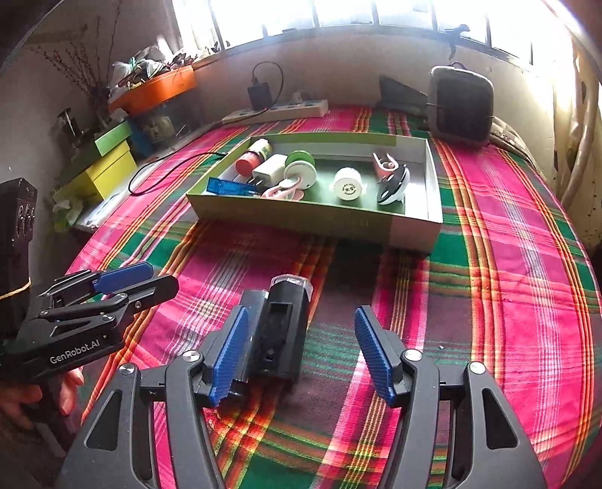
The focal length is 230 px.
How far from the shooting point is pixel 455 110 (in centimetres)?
25.3

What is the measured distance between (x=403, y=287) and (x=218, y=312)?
0.454 ft

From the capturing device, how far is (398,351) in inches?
3.09

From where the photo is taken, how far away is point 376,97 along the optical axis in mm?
444

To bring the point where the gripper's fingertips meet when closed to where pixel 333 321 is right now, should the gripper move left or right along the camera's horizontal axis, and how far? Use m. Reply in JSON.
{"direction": "right", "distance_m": 0.021}

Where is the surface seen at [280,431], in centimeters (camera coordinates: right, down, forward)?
(-1.1, 10.2, 10.3)

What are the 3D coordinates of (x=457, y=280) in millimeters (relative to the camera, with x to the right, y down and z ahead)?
(120, 21, 145)

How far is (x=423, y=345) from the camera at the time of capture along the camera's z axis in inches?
4.84

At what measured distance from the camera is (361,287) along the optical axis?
16.0cm

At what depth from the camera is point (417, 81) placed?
0.370m

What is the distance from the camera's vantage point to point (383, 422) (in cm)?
9.7

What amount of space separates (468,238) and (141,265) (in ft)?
0.966

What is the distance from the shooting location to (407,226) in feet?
0.506

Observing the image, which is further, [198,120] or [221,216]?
[198,120]

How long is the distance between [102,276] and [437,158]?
0.409m

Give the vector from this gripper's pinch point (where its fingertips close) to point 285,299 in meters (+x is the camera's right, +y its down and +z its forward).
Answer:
(-0.010, -0.008, 0.010)

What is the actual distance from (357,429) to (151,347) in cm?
16.2

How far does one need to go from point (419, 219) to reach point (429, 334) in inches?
3.08

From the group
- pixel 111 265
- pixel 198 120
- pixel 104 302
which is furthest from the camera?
pixel 198 120

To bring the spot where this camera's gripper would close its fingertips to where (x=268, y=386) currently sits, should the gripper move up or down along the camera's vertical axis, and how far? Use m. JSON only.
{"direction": "down", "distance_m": 0.045}

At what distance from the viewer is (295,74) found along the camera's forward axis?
1.497 feet

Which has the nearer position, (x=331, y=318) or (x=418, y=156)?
(x=331, y=318)

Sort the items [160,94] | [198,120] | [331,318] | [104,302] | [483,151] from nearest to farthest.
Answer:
[104,302] → [331,318] → [483,151] → [160,94] → [198,120]

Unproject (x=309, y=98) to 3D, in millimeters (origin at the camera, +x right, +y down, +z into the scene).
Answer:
(25, -386, 487)

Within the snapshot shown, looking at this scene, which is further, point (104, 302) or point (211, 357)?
point (104, 302)

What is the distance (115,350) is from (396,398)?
5.22 inches

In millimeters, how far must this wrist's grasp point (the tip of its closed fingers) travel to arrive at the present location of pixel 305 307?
12
